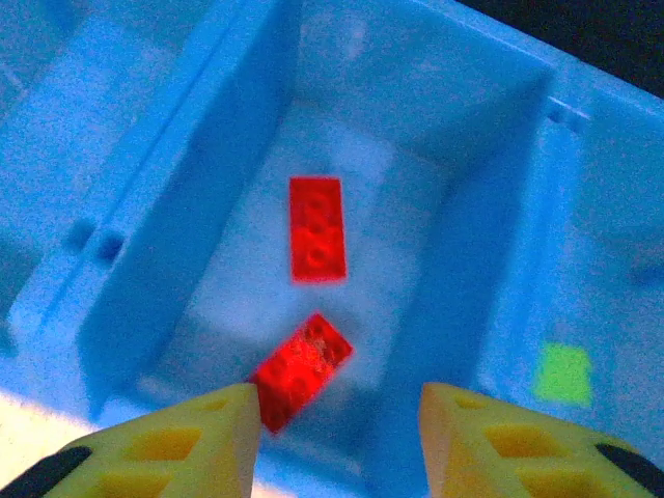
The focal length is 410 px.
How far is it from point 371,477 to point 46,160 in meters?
0.265

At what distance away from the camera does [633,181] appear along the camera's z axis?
0.234 m

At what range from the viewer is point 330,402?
24.0 cm

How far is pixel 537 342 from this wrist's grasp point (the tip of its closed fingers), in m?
0.098

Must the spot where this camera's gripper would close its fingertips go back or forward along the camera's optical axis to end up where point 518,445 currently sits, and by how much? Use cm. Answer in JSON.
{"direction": "back", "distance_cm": 2.1}

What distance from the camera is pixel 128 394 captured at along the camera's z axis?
18.4 cm

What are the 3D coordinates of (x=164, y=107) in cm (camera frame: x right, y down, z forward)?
(-6.5, -5.6, 15.4)

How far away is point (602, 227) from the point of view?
286 mm

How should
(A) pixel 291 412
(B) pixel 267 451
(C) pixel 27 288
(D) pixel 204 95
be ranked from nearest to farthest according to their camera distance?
(C) pixel 27 288, (D) pixel 204 95, (B) pixel 267 451, (A) pixel 291 412

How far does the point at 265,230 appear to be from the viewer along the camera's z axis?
10.25 inches

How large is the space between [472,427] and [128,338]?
5.91 inches

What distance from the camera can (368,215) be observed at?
275mm

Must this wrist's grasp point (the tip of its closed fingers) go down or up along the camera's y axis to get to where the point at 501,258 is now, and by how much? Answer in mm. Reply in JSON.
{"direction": "up", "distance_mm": 32}

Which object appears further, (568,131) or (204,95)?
(568,131)

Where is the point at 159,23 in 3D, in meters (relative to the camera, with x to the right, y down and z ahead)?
(-0.115, -0.151, 0.264)

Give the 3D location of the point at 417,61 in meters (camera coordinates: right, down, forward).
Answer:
(0.045, -0.103, 0.217)

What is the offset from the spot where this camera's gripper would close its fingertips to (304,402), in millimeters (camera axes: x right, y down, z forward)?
(-17, 46, 126)

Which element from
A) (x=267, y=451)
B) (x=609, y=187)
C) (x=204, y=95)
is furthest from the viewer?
(x=609, y=187)

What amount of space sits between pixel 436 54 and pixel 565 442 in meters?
0.197

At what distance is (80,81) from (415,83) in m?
0.218

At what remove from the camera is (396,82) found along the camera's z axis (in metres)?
0.236

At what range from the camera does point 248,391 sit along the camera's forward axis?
8.5cm

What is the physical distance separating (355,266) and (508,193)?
0.109m

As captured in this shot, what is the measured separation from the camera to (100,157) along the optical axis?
0.838ft

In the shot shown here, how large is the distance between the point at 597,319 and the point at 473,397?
256mm

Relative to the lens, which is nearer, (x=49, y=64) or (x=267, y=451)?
(x=267, y=451)
